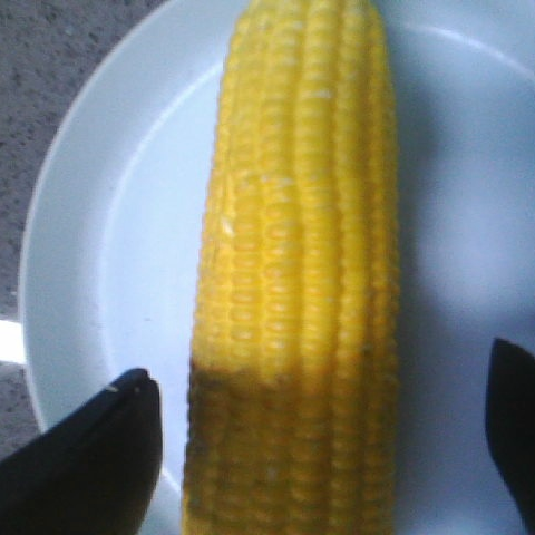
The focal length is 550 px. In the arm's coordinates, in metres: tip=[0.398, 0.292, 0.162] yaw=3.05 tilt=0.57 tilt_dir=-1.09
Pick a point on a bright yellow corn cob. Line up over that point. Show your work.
Bright yellow corn cob: at (293, 392)
Where the gripper would land: (330, 405)
Error right in the image: about -0.004 m
Error up in the image: about 0.004 m
Image right, in the arm's axes = (cos(yaw), sin(yaw)) = (cos(3.05), sin(3.05)) = (-0.996, 0.091)
Image up, in the arm's axes = (-sin(yaw), cos(yaw)) = (-0.091, -0.996)
Move = error right * image right + error up * image up = -0.004 * (-0.996, 0.091) + 0.004 * (-0.091, -0.996) = (0.004, -0.004) m
New position = tip + move = (0.398, 0.292) + (0.004, -0.004) = (0.402, 0.288) m
Length of the move = sqrt(0.004^2 + (-0.004)^2) = 0.006 m
Lined up already (within 0.02 m)? 0.006 < 0.02, so yes
